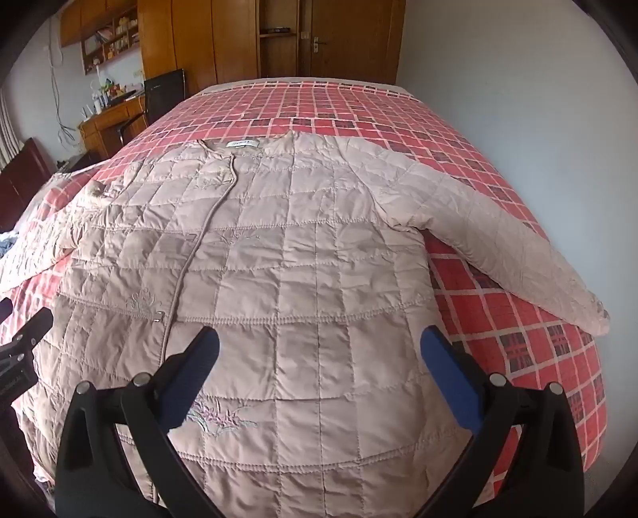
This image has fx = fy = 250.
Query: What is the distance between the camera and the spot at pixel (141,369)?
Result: The depth is 15.0 cm.
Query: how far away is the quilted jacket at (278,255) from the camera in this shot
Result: I'd say 23.4 cm.
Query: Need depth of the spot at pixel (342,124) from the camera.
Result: Looks like 49.8 cm.
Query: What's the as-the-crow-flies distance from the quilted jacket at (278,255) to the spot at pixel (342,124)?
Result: They're about 41.8 cm apart.
